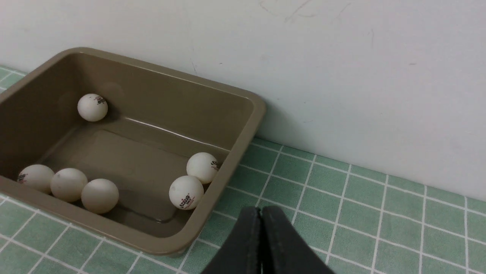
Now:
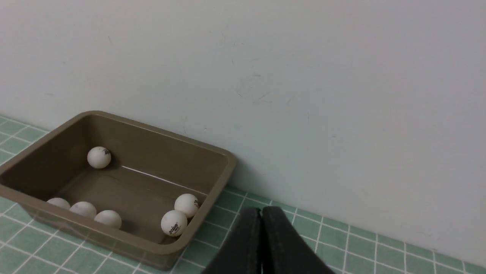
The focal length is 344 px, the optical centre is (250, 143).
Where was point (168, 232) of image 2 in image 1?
[178, 205]
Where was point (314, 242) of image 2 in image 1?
[377, 212]
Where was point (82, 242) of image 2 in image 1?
[71, 223]
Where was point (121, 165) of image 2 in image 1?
[122, 115]
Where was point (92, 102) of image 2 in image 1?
[74, 35]
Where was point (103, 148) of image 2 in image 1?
[95, 96]
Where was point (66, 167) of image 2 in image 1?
[50, 122]
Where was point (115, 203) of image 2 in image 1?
[114, 166]
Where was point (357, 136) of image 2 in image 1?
[453, 59]
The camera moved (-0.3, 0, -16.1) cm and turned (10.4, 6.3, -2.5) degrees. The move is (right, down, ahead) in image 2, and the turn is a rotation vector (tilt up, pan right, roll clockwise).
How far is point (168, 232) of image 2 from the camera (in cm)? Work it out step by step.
In image 1: (178, 205)
Lens distortion: small
Without the rotation = (178, 205) rotated by (-10.4, -6.3, 2.5) degrees = (128, 271)
Disparity in x = 128 − 168 = -40 px
Pixels from centre = 128 − 250 = -122 px
Depth = (focal length × move right − pixels from centre × move ahead) / disparity = (344 × (-0.3) − (-122) × (-16.1)) / (-40) = (-103.2 − 1964.2) / (-40) = -2067.4 / (-40) = 51.7 cm
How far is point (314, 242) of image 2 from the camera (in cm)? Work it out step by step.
In image 1: (377, 212)
Lens distortion: small
Without the rotation = (377, 212) rotated by (-10.4, -6.3, 2.5) degrees = (337, 281)
Disparity in y = 281 − 242 = 39 px
Pixels from centre = 281 − 143 = 138 px
Depth = (focal length × move down − pixels from centre × move ahead) / disparity = (344 × 0 − 138 × (-16.1)) / 39 = (0 − (-2221.8)) / 39 = 2221.8 / 39 = 57.0 cm
